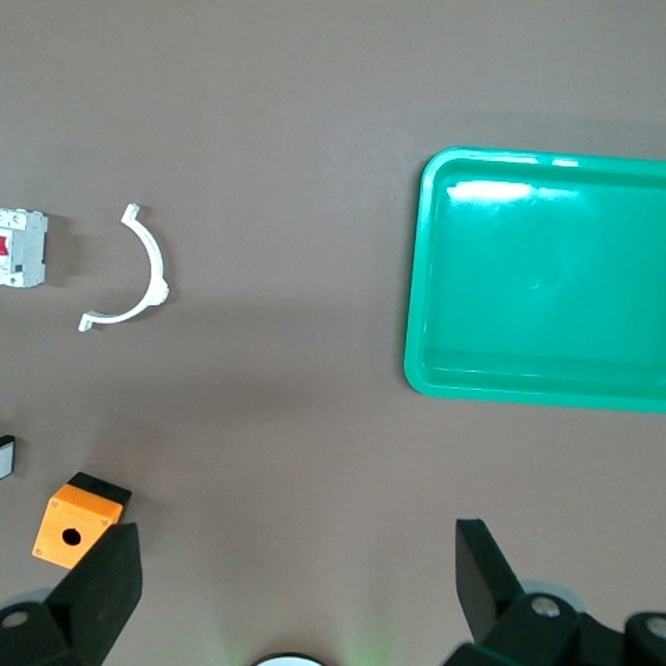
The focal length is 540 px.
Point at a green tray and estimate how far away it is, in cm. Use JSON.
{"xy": [572, 274], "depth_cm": 58.7}
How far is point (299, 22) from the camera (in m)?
0.541
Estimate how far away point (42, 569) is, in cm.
67.1
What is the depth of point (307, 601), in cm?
67.4
